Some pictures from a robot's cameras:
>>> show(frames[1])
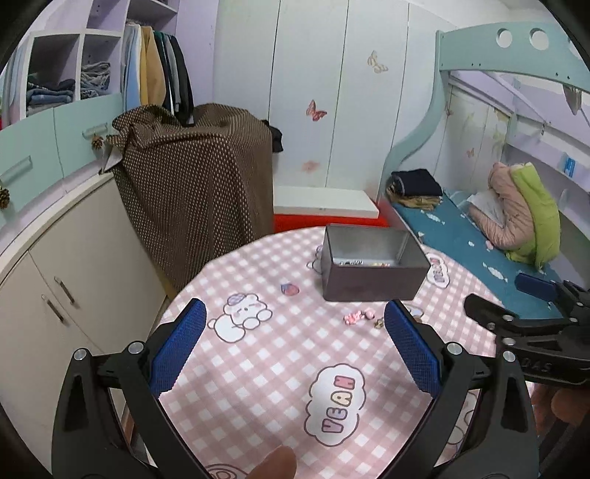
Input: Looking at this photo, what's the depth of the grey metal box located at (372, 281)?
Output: 0.276 meters.
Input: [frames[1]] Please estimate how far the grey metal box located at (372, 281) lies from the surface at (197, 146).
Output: 0.581 meters.
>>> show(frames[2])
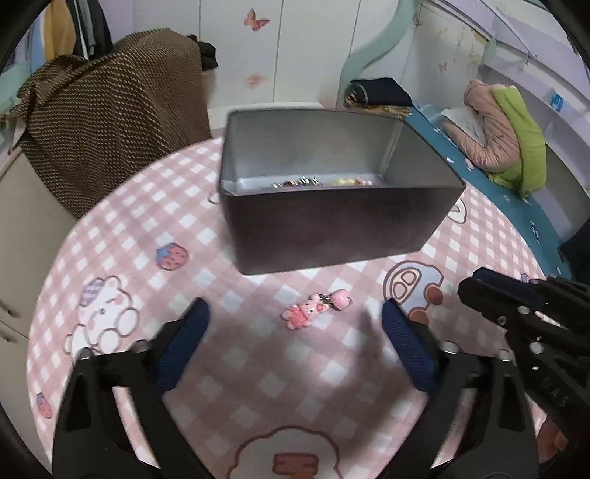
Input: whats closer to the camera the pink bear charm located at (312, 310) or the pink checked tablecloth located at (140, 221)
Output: The pink bear charm.
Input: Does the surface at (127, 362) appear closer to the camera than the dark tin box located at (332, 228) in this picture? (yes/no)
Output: Yes.
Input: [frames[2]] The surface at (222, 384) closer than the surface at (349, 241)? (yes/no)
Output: Yes.
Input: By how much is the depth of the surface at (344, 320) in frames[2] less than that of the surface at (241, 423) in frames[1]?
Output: 0.033 meters.
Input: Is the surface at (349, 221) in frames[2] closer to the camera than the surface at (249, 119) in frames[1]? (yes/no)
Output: Yes.
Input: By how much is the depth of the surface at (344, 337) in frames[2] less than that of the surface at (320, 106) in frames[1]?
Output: 1.044 meters.
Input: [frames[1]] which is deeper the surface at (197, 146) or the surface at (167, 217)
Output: The surface at (167, 217).
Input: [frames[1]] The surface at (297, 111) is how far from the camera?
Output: 1.180 meters.
